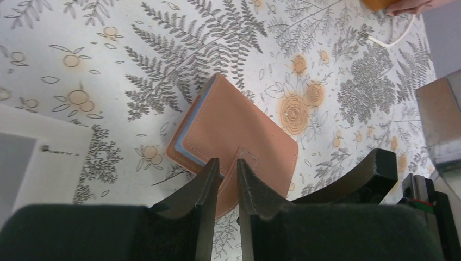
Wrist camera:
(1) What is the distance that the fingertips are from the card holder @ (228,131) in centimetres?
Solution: 3.4 cm
